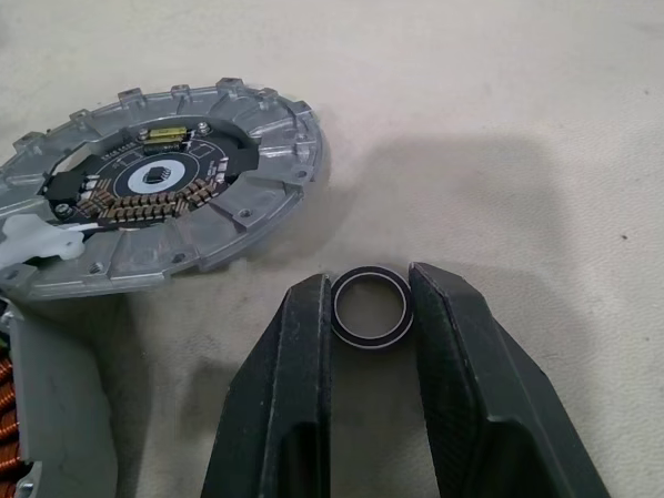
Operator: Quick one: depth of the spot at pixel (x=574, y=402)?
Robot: 8.8 cm
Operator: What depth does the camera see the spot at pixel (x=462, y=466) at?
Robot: 6.4 cm
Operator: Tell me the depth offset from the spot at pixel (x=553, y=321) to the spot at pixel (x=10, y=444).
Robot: -2.0 cm
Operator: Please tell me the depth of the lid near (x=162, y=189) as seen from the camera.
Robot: 11.5 cm
